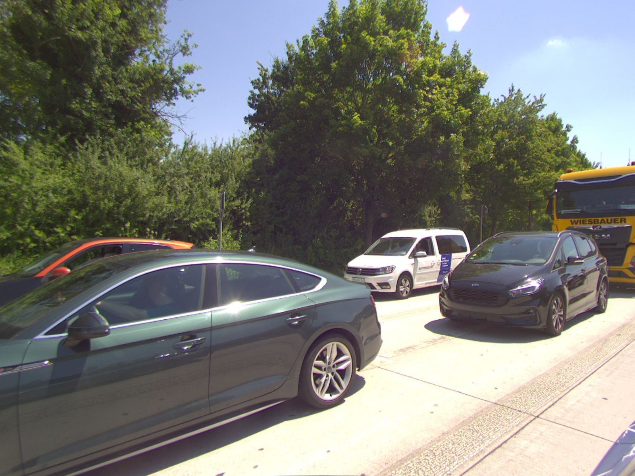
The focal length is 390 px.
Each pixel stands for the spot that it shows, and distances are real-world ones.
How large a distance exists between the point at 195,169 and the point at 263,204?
296cm

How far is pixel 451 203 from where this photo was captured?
2489 cm

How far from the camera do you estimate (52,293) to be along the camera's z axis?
3463mm

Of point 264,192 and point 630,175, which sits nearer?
point 630,175

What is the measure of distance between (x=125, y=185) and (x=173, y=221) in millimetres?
2103

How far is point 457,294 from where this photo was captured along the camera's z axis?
6406 millimetres

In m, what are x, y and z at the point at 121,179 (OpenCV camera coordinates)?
(-5.83, -1.69, 11.76)

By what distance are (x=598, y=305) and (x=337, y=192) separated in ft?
47.8

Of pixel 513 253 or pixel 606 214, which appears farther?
pixel 606 214

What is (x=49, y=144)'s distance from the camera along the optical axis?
41.4ft

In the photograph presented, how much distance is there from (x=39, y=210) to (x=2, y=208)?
2.84 feet

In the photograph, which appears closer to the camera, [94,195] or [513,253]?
[513,253]

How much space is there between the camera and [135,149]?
44.3ft

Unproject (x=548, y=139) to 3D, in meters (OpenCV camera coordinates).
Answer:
(15.77, -6.45, 26.56)

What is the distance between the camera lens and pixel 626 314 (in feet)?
24.6

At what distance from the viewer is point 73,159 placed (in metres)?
12.0

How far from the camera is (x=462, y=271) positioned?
6.82m

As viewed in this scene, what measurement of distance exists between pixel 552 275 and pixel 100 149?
40.9 ft

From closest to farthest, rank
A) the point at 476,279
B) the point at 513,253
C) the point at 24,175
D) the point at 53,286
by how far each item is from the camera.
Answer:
the point at 53,286, the point at 476,279, the point at 513,253, the point at 24,175

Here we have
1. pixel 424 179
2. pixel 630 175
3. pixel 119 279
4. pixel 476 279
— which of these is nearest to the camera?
pixel 119 279

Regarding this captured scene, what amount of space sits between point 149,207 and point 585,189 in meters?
14.4

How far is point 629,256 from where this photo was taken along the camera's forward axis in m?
10.6

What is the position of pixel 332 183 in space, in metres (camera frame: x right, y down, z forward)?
(0.81, -2.85, 21.12)
